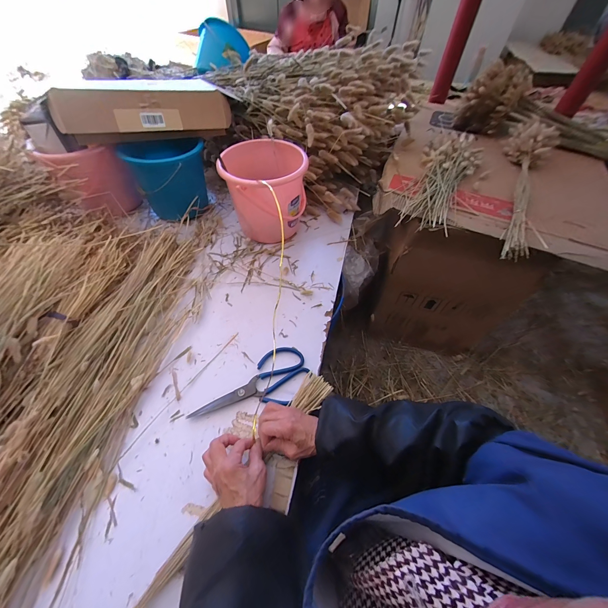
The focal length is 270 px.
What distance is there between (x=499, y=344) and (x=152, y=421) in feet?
3.720

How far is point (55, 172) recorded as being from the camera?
62.6 centimetres

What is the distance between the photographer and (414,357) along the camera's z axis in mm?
1014

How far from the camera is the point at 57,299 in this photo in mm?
525

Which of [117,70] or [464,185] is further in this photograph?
[117,70]

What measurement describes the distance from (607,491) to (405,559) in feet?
0.428

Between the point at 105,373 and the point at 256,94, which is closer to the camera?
the point at 105,373

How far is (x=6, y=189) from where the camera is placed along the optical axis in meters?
0.546

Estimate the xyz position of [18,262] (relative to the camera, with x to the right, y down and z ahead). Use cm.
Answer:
(-53.0, -7.7, 49.3)

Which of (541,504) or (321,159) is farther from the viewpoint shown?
(321,159)

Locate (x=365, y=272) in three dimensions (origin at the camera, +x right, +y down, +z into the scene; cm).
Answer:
(17.6, -9.0, 75.2)

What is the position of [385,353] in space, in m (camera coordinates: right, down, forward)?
(0.316, 0.192, 1.026)

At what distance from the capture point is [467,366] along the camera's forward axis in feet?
3.160

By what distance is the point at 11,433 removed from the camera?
0.398 metres

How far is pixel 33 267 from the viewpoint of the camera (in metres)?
0.498

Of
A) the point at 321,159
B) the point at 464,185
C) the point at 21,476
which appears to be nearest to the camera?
the point at 21,476

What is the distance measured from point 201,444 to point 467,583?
1.302ft

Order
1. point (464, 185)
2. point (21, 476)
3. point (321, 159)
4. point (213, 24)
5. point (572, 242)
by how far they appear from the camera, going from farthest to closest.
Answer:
point (213, 24) → point (321, 159) → point (464, 185) → point (572, 242) → point (21, 476)

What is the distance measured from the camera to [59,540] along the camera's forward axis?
0.366m

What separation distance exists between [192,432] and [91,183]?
2.165 feet

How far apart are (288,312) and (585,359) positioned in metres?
1.146

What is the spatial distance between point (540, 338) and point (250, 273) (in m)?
1.104

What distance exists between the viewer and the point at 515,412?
910 millimetres
